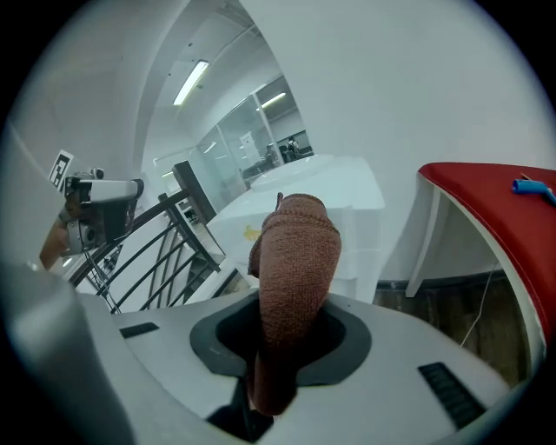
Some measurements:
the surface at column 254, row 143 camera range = 262 cm
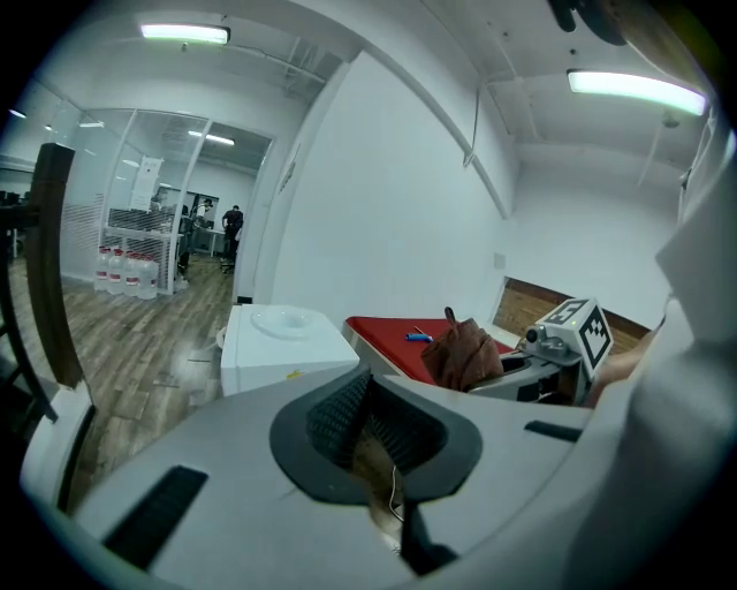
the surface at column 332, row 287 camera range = 79 cm
